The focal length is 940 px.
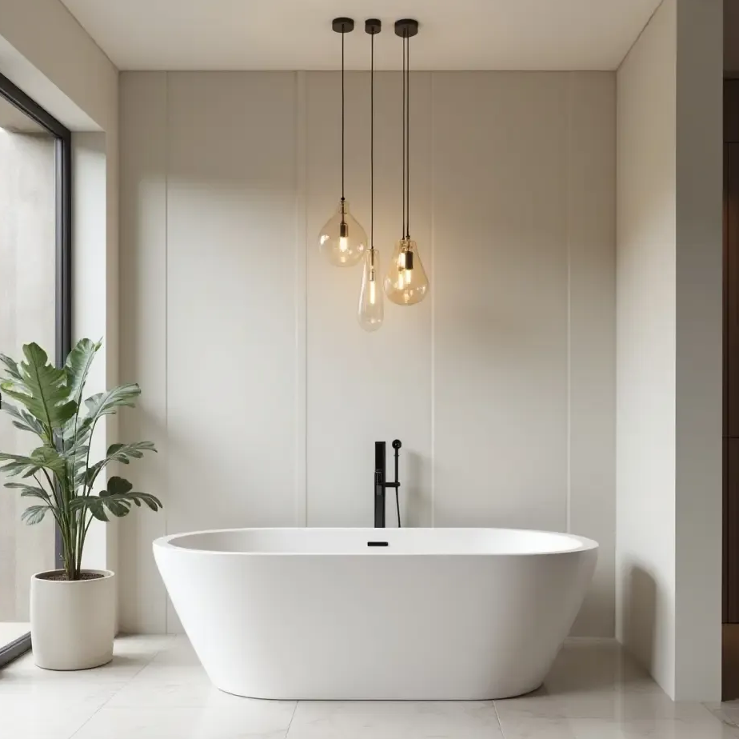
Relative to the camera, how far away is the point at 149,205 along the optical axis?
4.43m

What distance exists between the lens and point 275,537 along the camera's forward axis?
4.08m

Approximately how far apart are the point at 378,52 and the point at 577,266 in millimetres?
1327

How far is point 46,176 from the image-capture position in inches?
162

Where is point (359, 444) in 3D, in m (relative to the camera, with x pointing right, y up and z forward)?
(-0.05, -0.35, 4.37)

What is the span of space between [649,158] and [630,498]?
1438 millimetres

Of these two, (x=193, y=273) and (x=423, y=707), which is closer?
(x=423, y=707)

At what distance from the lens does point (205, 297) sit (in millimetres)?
4405

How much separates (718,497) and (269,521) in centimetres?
200

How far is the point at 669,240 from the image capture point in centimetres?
352

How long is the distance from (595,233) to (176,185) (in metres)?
1.97

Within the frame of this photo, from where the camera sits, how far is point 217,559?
3261 millimetres

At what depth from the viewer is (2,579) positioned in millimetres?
3672

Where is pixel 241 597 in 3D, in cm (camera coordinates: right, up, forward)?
(-44, -79, 326)

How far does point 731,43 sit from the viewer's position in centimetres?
416

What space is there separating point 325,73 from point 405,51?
1.48 ft

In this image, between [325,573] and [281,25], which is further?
[281,25]

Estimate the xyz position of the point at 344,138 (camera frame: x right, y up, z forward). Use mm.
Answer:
(-117, 1076, 4404)

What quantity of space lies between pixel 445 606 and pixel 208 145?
7.94 ft

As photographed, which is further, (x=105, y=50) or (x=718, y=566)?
(x=105, y=50)

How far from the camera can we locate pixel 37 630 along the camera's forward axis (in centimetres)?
369
